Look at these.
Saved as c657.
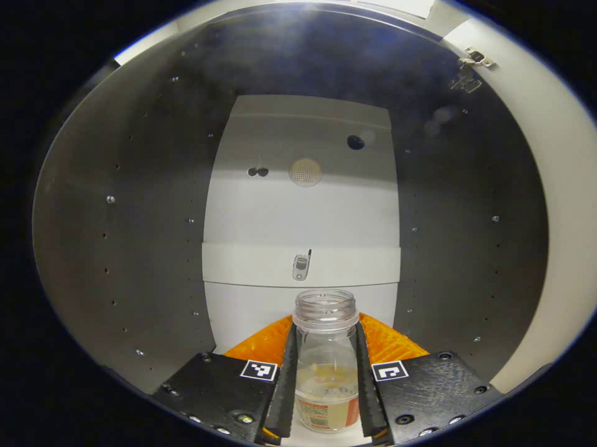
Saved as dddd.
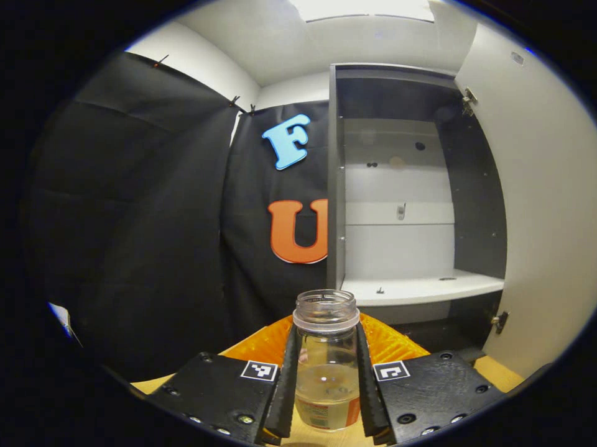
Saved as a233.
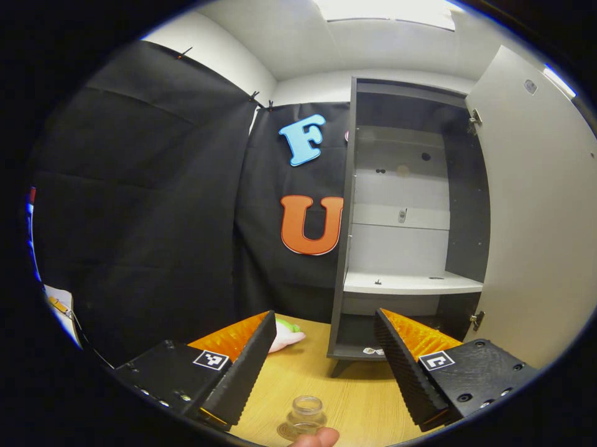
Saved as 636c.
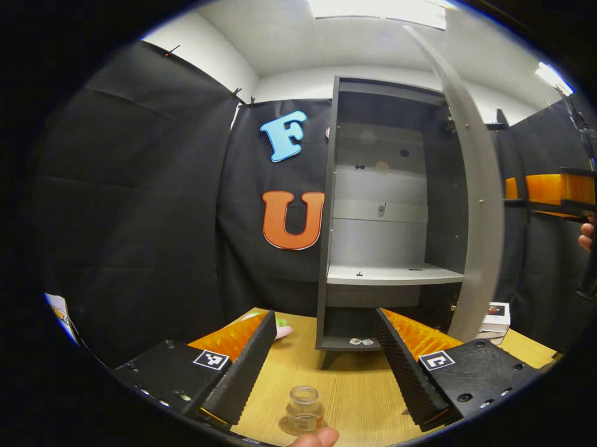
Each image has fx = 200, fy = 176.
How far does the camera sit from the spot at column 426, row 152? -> I'd say 555 millimeters.
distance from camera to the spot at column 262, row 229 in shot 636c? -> Roughly 892 millimeters.
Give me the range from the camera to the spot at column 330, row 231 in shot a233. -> That's 812 millimeters.
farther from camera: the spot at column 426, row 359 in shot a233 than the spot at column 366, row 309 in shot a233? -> no
